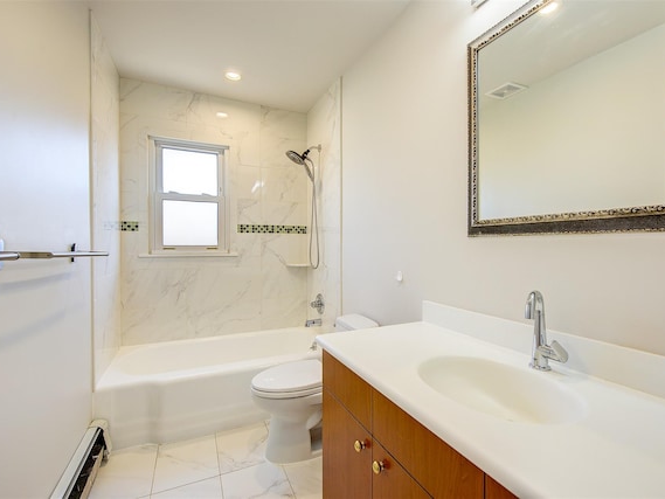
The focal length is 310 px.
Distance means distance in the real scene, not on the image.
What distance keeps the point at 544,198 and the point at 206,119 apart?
8.95 ft

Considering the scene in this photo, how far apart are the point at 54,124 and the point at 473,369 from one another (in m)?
1.98

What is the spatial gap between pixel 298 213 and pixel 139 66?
1.68 m

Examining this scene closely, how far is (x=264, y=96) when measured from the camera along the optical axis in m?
2.80

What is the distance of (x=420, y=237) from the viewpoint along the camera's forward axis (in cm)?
160

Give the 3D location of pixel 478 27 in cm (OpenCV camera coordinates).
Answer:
(61, -92, 127)

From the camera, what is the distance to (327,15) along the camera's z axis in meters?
1.79

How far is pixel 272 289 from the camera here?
10.0 ft

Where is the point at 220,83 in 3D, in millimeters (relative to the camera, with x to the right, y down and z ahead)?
(-914, -1363, 2599)

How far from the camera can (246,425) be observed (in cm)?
214

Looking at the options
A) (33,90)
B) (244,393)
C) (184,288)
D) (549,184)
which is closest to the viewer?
(549,184)

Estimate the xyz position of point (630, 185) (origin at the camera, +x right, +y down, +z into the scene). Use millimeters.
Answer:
(809, -174, 812)

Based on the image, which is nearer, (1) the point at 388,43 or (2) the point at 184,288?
(1) the point at 388,43

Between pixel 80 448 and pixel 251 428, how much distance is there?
90 centimetres

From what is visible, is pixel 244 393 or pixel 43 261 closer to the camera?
pixel 43 261

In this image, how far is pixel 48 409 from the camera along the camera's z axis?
1352 millimetres

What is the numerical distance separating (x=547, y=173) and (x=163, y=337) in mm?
2896

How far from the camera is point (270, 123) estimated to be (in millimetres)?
3027

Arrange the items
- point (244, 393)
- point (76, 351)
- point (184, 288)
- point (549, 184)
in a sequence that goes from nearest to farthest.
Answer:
point (549, 184) < point (76, 351) < point (244, 393) < point (184, 288)

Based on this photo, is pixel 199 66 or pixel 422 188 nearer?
pixel 422 188

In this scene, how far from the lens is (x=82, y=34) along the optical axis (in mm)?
1760

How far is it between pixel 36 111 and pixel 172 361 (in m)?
1.99

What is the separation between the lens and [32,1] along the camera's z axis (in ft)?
4.10
